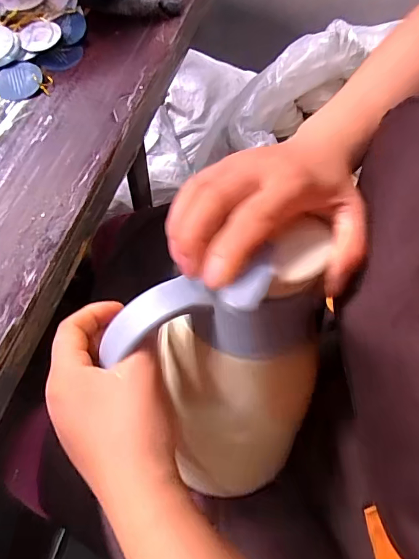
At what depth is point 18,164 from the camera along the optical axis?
394 millimetres

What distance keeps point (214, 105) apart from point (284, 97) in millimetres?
345

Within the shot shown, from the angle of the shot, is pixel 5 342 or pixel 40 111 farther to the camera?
pixel 40 111

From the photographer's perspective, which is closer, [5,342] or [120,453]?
[120,453]

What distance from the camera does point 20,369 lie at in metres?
0.367

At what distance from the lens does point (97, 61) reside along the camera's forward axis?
1.491ft

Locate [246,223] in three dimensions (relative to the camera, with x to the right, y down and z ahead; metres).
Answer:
(0.018, -0.032, 0.211)

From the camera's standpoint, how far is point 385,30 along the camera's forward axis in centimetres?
58.7

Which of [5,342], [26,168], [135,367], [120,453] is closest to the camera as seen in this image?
[120,453]

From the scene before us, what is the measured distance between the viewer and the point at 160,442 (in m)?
0.231

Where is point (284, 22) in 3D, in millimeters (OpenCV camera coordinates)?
(293, -1020, 1489)

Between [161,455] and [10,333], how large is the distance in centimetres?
18.9

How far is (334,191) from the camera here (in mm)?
245

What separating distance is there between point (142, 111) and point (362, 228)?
1.019ft

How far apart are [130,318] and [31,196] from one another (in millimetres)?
210

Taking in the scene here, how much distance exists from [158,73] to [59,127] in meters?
0.139

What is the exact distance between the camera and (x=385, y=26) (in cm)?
59.1

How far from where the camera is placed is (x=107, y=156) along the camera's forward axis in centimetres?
40.7

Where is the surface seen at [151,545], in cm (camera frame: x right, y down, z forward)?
(-2.9, 12.4, 20.8)

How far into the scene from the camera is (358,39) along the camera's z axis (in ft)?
1.865

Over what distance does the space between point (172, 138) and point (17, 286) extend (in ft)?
2.068

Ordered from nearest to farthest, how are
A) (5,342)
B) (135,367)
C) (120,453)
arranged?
1. (120,453)
2. (135,367)
3. (5,342)
